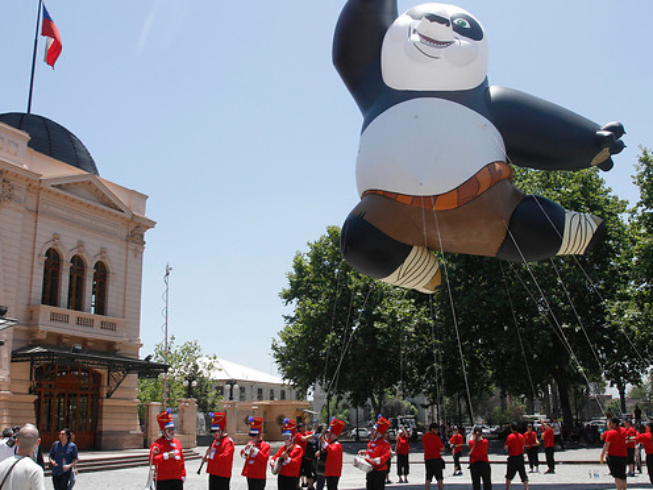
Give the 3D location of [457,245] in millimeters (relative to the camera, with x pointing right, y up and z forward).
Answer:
(2401, -13, 11628)

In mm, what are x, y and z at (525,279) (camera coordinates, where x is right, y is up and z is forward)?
(8788, -1538, 27904)

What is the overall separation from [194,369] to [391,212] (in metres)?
48.1

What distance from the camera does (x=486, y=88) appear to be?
12035mm

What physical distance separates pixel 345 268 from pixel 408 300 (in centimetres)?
656

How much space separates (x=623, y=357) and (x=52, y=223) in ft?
83.3

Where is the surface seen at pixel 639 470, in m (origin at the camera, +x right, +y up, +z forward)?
(8.26, -5.96, 16.63)

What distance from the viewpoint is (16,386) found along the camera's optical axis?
24017mm

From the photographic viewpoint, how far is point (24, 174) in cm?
2491

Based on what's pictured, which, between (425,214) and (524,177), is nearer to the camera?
(425,214)

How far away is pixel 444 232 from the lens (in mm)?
11260

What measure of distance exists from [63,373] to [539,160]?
864 inches

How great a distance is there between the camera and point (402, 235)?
36.9 ft

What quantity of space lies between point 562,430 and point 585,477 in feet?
52.2

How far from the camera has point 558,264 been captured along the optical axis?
28.4 metres

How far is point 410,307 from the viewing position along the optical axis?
31692mm

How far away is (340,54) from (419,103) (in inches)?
78.0

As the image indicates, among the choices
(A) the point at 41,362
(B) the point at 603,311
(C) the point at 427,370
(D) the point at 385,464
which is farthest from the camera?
(C) the point at 427,370

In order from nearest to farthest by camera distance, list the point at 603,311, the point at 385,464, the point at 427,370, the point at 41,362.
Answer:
the point at 385,464
the point at 41,362
the point at 603,311
the point at 427,370

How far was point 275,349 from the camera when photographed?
138 ft

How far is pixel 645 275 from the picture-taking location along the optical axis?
88.4 feet

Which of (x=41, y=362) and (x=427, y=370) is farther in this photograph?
(x=427, y=370)

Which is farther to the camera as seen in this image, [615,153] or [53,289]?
[53,289]
